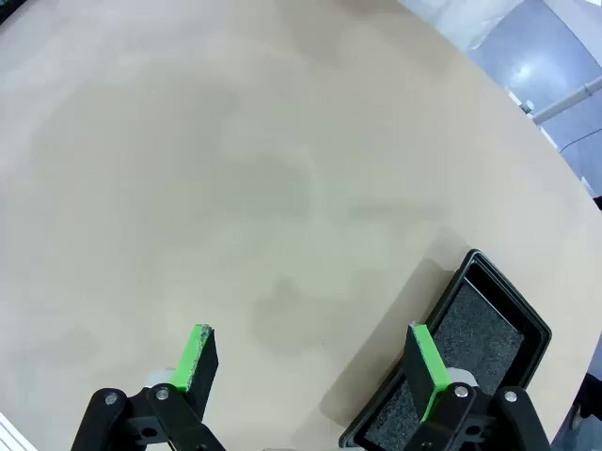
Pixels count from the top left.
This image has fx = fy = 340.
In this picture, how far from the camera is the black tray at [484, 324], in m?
About 0.259 m.

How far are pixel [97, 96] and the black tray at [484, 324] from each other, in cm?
About 39.7 cm.

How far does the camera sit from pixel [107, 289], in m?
About 0.225 m.

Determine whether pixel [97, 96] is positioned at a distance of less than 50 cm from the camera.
Yes.

